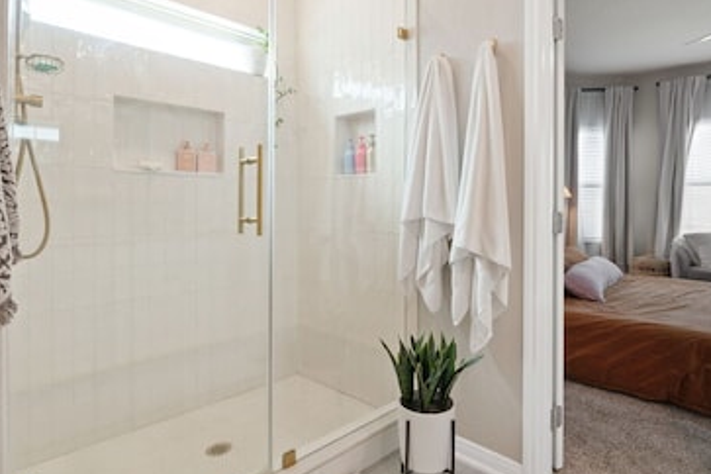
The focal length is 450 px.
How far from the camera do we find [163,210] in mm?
2287

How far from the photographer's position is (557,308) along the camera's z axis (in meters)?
1.79

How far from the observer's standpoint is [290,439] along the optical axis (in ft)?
6.49

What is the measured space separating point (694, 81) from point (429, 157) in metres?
4.90

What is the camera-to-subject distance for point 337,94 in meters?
2.44

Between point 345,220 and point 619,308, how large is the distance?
6.36ft

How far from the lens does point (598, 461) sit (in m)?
1.98

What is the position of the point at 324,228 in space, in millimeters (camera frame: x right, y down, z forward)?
(-157, -69, 2531)

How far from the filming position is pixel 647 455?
201cm

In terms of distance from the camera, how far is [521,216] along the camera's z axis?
1755mm

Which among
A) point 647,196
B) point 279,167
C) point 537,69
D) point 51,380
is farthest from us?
point 647,196

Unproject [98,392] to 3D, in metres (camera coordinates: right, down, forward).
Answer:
(-1.12, 0.67, 2.16)

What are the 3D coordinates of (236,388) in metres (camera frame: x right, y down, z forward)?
(-0.62, 0.79, 2.54)

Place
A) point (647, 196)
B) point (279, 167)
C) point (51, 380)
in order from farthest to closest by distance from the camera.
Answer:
point (647, 196), point (279, 167), point (51, 380)

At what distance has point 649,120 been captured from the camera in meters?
5.26

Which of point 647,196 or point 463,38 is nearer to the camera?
point 463,38

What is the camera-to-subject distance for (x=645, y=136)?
5305 mm

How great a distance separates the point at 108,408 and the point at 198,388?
15.8 inches

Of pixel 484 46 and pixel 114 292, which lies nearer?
pixel 484 46

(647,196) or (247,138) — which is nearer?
(247,138)

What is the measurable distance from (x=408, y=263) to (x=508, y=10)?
117 cm

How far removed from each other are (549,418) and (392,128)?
4.89ft

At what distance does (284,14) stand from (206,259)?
4.72 feet
